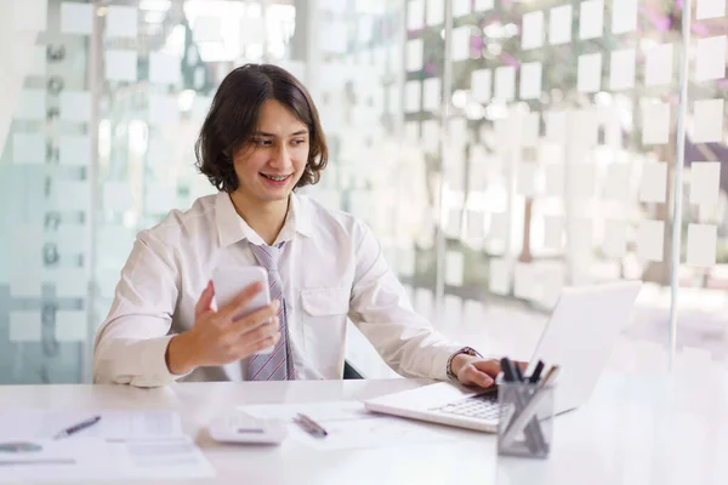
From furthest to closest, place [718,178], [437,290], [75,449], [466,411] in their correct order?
[437,290], [718,178], [466,411], [75,449]

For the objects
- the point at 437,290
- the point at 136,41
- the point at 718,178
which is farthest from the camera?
the point at 437,290

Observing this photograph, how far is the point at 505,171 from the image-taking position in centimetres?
426

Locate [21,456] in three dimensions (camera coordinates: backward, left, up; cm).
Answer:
(-134, 48, -30)

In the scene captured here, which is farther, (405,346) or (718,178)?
(718,178)

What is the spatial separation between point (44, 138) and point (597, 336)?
9.25 ft

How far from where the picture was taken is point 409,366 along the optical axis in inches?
85.9

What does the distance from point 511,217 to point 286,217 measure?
1.97 m

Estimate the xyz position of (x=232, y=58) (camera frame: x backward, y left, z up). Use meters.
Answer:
(-4.18, 0.58, 0.81)

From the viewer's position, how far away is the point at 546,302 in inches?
158

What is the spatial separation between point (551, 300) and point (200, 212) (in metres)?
2.06

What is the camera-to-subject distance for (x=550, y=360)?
5.03 feet

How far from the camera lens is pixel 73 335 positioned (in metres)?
3.99

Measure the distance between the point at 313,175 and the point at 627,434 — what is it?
51.7 inches

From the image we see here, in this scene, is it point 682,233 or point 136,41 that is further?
point 136,41

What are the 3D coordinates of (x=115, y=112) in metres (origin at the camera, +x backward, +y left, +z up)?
(-3.98, 1.03, 0.54)

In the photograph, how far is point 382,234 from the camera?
4734 millimetres

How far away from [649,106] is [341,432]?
2383mm

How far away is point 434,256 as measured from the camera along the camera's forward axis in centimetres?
472

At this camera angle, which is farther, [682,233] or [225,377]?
[682,233]

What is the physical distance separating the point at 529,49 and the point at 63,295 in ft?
7.31

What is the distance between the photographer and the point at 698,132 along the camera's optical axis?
334 centimetres

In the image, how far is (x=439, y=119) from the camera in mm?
4625
